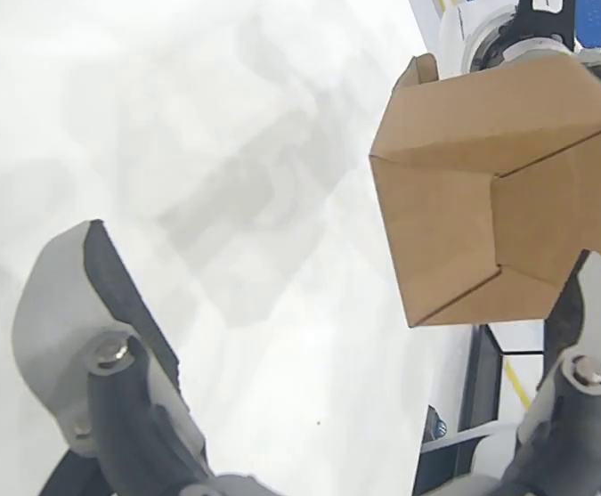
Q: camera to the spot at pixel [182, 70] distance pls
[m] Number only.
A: 0.264
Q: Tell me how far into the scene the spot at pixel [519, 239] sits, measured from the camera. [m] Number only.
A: 0.144
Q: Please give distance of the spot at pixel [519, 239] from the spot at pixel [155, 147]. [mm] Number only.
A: 193
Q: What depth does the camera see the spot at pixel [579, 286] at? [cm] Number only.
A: 10.1
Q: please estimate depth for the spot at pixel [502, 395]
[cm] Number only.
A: 236.8
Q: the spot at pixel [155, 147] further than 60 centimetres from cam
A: no
